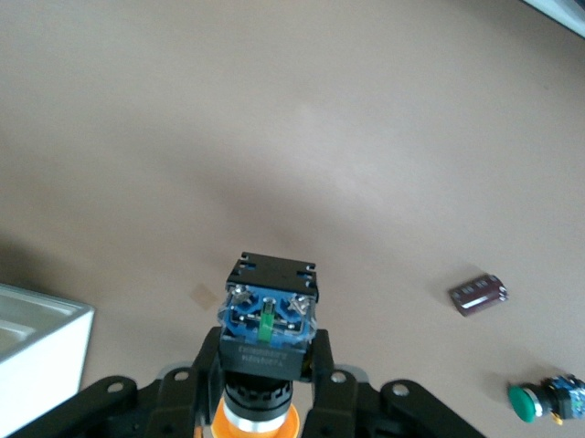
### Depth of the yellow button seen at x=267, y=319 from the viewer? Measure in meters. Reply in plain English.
From the viewpoint of this photo, the yellow button seen at x=267, y=319 is 0.133 m away.

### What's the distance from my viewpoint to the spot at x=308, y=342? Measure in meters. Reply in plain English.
In camera coordinates, the spot at x=308, y=342 has a depth of 0.135 m.

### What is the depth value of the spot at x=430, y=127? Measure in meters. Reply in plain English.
The spot at x=430, y=127 is at a depth of 0.386 m.

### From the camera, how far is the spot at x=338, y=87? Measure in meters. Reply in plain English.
The spot at x=338, y=87 appears at a camera distance of 0.386 m.

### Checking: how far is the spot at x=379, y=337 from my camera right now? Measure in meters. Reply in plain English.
The distance from the camera to the spot at x=379, y=337 is 0.423 m.

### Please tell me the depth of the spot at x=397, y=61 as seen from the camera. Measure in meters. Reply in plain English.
Judging by eye, the spot at x=397, y=61 is 0.379 m from the camera.

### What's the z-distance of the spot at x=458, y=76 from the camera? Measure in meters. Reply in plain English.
Looking through the camera, the spot at x=458, y=76 is about 0.377 m away.

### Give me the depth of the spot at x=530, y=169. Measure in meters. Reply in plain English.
The camera is separated from the spot at x=530, y=169 by 0.386 m.

